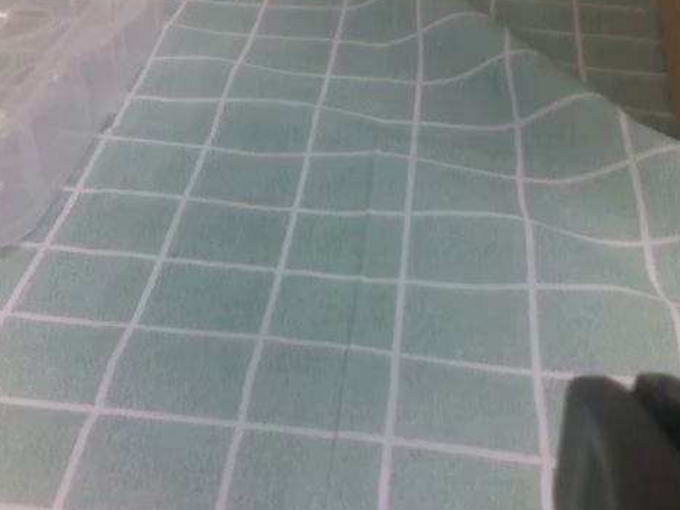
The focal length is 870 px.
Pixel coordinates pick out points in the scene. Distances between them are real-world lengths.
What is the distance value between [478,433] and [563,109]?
190 millimetres

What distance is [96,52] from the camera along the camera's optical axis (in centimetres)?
38.2

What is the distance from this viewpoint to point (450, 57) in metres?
0.467

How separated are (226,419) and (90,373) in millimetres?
52

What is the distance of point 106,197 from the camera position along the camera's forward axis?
1.229ft

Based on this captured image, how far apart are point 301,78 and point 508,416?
23.8 centimetres

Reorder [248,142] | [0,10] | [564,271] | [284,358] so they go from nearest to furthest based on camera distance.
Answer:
[284,358] → [564,271] → [248,142] → [0,10]

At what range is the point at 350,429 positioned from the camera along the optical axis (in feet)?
0.921

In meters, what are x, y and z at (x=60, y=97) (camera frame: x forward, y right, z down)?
(0.354, -0.114, -0.064)

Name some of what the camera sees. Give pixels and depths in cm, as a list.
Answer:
- box [15,105]: 32.1 cm

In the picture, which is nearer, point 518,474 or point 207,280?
point 518,474

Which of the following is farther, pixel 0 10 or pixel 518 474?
pixel 0 10

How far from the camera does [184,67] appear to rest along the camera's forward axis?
467 mm

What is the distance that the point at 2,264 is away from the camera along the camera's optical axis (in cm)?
33.9

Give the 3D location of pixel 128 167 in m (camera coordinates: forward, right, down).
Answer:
(0.393, -0.096, -0.040)

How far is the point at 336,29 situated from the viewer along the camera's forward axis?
1.654ft

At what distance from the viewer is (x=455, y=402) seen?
0.290 metres

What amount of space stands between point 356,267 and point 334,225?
0.094 ft
